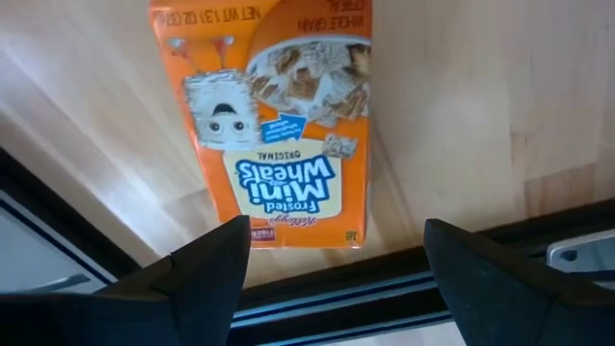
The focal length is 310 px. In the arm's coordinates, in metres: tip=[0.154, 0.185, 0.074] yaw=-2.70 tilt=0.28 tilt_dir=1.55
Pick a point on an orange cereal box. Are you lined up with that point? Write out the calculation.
Orange cereal box: at (265, 58)
Spot straight below the gripper: (343, 169)
Gap right in the picture ≈ -0.031 m
Gap up in the picture ≈ 0.049 m
Picture right, in the arm's axes = (cos(yaw), sin(yaw)) = (cos(-2.70), sin(-2.70)) = (-0.904, -0.427)
Picture up, in the arm's axes = (-sin(yaw), cos(yaw)) = (0.427, -0.904)
Move = gap right · picture right + gap up · picture up = -0.031 · (-0.904, -0.427) + 0.049 · (0.427, -0.904) = (0.049, -0.031) m
Goal = tip + move = (0.154, 0.185) + (0.049, -0.031) = (0.203, 0.154) m
Length of the move = √(0.049² + (-0.031)²) = 0.058 m
Lined up (within 0.02 m)? 0.058 ≥ 0.02, so no
